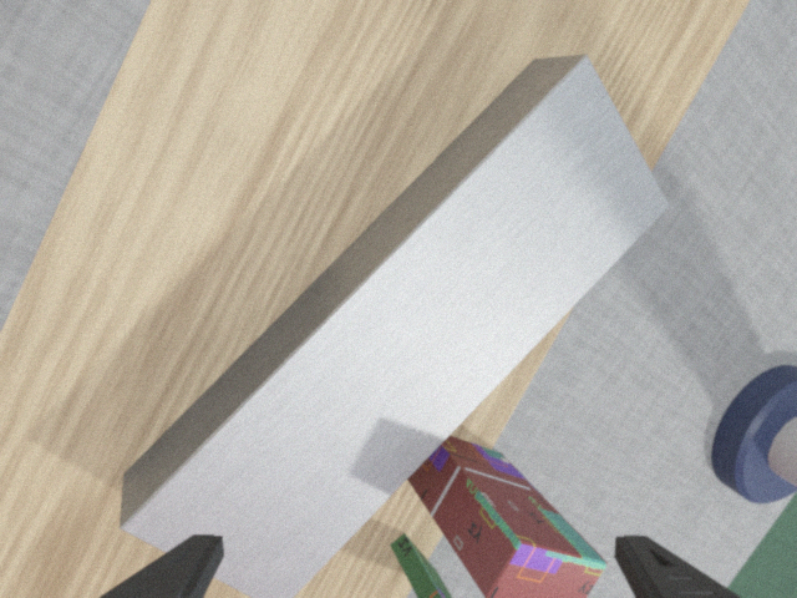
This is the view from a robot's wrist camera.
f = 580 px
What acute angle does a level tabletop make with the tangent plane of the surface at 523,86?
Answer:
90°
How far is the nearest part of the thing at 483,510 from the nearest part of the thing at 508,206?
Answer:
1.6 centimetres
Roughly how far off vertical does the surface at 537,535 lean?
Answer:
0°
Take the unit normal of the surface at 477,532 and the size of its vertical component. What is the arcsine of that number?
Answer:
0°
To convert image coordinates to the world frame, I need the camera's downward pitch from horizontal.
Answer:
61°
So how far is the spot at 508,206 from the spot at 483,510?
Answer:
11.7 centimetres
